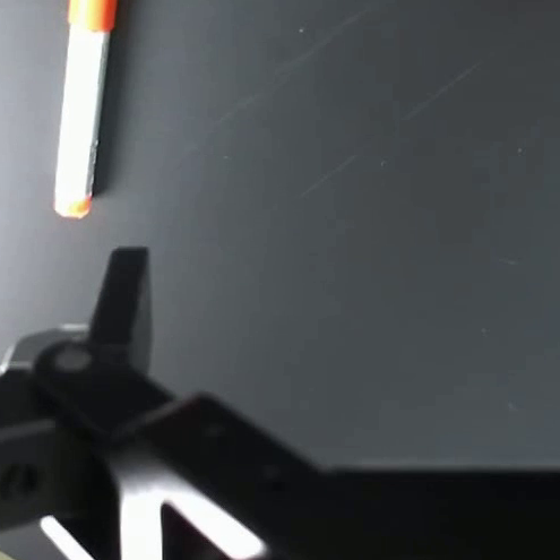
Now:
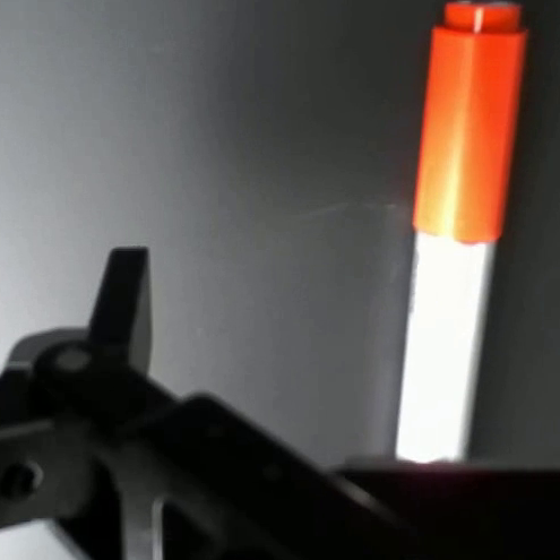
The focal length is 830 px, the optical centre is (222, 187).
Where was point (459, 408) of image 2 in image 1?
[90, 125]
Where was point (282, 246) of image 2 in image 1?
[5, 25]
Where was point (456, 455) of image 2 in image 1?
[89, 152]
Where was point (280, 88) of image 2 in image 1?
out of view
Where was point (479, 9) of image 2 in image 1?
out of view
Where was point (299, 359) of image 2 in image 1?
[12, 91]
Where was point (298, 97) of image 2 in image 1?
out of view
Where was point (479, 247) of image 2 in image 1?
[98, 35]
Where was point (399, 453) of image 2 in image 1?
[61, 149]
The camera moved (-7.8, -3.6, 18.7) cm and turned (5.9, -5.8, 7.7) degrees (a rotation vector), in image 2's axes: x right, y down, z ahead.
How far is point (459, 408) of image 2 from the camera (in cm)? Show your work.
In image 1: (90, 125)
Lens distortion: small
With the camera's turn undone = (90, 125) rotated by (-5.9, 5.8, -7.7) degrees = (174, 223)
Shift in x = 174 − 459 = -285 px
Pixels from centre = 174 − 222 = -48 px
Depth = (focal length × move right − pixels from centre × move ahead) / shift = (830 × (-7.8) − (-48) × 18.7) / (-285) = (-6474 − (-897.6)) / (-285) = -5576.4 / (-285) = 19.6 cm
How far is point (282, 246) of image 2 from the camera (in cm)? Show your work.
In image 1: (5, 25)
Lens distortion: small
With the camera's turn undone = (5, 25) rotated by (-5.9, 5.8, -7.7) degrees = (81, 138)
Shift in x = 81 − 282 = -201 px
Pixels from centre = 81 − 222 = -141 px
Depth = (focal length × move right − pixels from centre × move ahead) / shift = (830 × (-7.8) − (-141) × 18.7) / (-201) = (-6474 − (-2636.7)) / (-201) = -3837.3 / (-201) = 19.1 cm
